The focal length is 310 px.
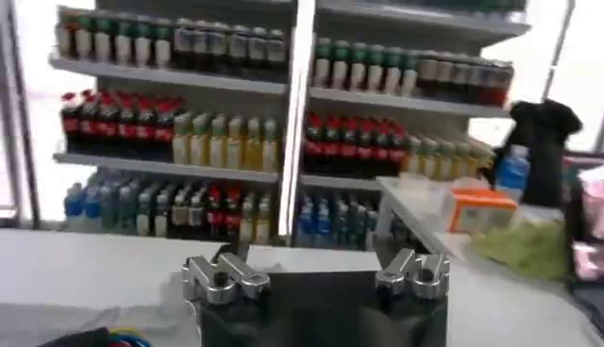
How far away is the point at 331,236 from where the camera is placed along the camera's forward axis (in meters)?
1.393

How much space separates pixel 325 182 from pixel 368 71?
19.30 inches

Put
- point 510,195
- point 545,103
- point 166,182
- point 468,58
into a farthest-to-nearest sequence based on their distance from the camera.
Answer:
point 166,182
point 468,58
point 545,103
point 510,195

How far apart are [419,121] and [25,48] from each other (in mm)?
2194

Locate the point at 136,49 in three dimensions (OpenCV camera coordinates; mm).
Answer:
(-652, -500, 1192)

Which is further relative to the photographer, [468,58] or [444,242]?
[468,58]

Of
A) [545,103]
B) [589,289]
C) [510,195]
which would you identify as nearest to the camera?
[589,289]

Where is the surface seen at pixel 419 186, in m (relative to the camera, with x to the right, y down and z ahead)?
(0.386, 0.023, 1.059)

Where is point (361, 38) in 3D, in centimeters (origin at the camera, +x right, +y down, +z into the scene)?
(27.4, -68.8, 151.7)

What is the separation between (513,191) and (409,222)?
286mm

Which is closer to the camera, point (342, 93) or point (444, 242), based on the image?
point (444, 242)

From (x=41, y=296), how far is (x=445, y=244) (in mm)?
699

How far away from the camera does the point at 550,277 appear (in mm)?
573

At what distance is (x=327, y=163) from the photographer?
134.8 cm

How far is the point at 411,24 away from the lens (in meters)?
1.338

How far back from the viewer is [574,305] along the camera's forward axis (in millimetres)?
503

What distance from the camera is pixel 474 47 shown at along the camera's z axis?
154.9 cm

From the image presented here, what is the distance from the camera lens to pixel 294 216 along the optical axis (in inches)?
50.23

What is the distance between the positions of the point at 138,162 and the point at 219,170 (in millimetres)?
316

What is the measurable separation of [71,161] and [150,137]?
13.04 inches

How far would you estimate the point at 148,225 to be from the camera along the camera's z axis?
133.4cm

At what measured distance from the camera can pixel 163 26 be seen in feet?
3.884
